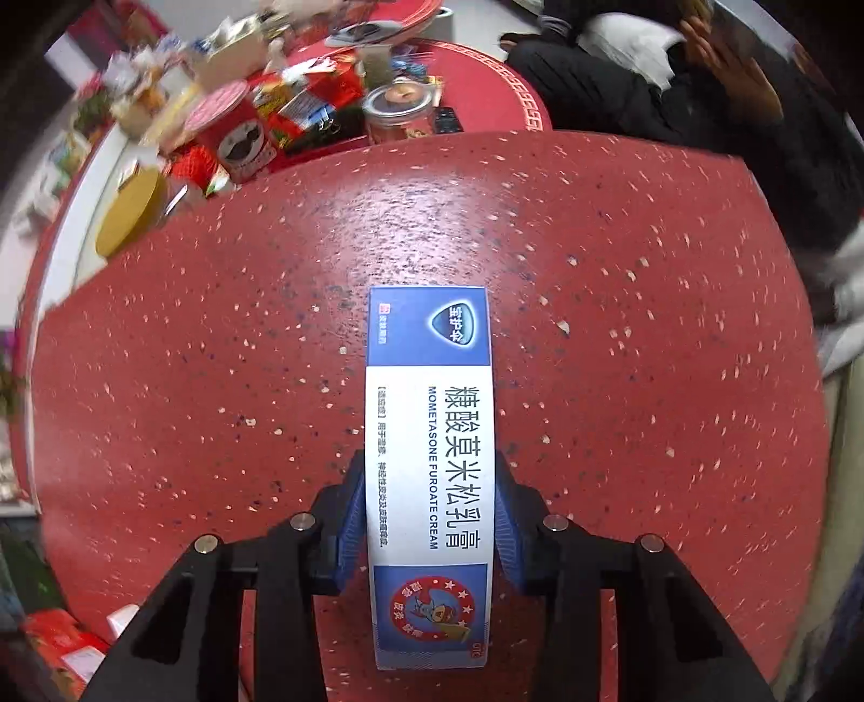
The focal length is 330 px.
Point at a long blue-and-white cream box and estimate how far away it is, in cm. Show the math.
Location: (430, 431)
Opposite edges: (364, 478), (495, 476)
Span in the image = √((495 − 364)² + (478 − 476)²) = 131 px
Real span ≈ 4.1 cm
Depth = focal length × real span ÷ span in the image = 330 × 4.1 ÷ 131 = 10.3 cm
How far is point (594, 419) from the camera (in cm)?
13.2
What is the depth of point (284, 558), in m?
0.061
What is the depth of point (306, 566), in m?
0.063
